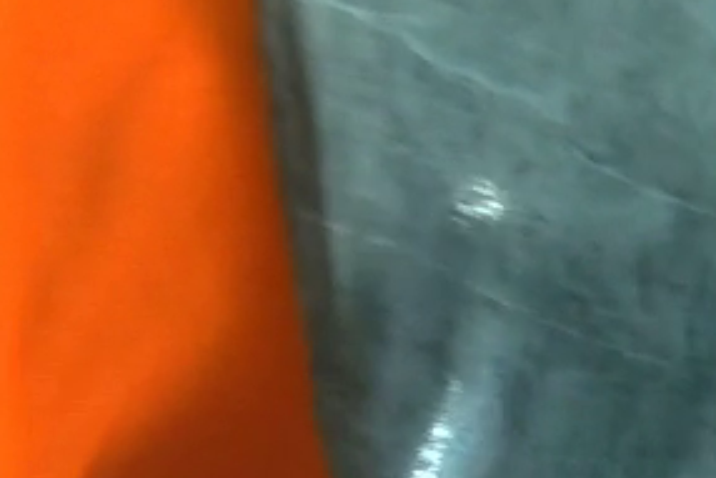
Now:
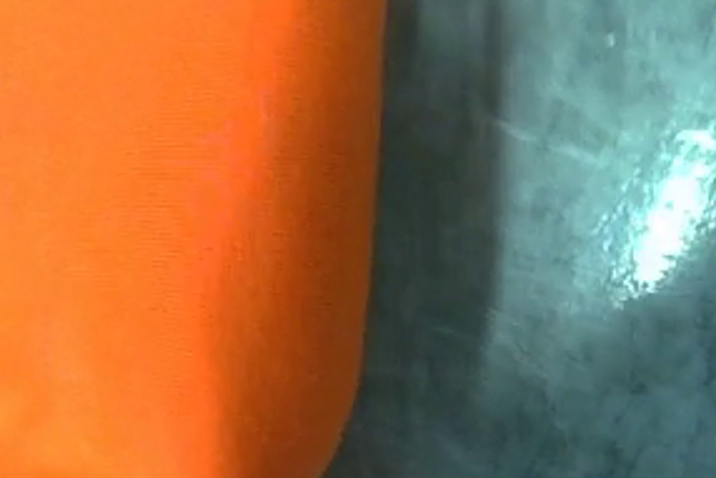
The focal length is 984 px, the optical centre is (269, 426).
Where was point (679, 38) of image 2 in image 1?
[459, 147]
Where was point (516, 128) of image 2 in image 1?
[333, 222]
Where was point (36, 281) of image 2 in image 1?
out of view
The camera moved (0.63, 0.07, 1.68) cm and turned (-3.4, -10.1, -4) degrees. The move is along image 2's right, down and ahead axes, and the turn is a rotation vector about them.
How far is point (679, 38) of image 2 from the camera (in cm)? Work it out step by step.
Match in image 1: (459, 147)
Lens distortion: small
Without the rotation = (459, 147) rotated by (3.4, 10.1, 4) degrees = (676, 87)
Disparity in y = 87 - 38 = 49 px
Pixels from centre = 87 - 426 = -339 px
Depth = (focal length · move down - pixels from centre · move ahead) / disparity = (984 · 0.07 - (-339) · 1.68) / 49 = (68.88 - (-569.52)) / 49 = 638.4 / 49 = 13.0 cm
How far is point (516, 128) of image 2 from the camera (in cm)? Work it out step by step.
Match in image 1: (333, 222)
Lens distortion: small
Without the rotation = (333, 222) rotated by (3.4, 10.1, 4) degrees = (530, 165)
Disparity in y = 165 - 128 = 37 px
Pixels from centre = 165 - 426 = -261 px
Depth = (focal length · move down - pixels from centre · move ahead) / disparity = (984 · 0.07 - (-261) · 1.68) / 37 = (68.88 - (-438.48)) / 37 = 507.36 / 37 = 13.7 cm
